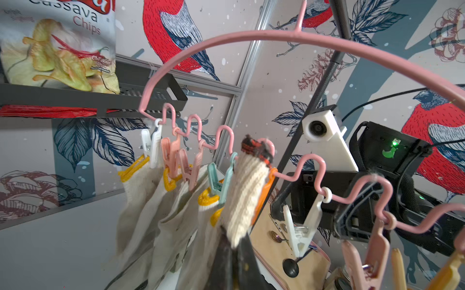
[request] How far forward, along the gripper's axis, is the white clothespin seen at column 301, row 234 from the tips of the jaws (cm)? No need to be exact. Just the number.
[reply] 7
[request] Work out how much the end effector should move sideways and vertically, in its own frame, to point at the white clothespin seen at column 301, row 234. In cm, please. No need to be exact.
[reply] right: 8; down: 9
